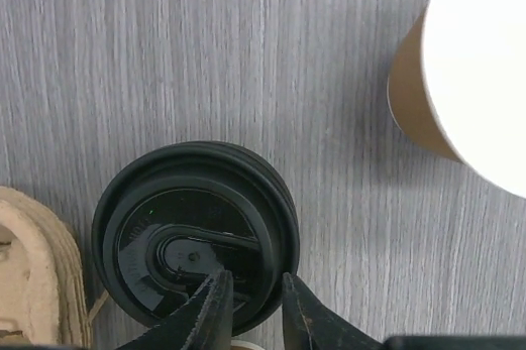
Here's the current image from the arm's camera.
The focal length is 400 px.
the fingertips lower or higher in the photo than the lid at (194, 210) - Lower
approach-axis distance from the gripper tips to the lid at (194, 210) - 2.2 cm
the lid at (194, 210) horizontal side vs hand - Left
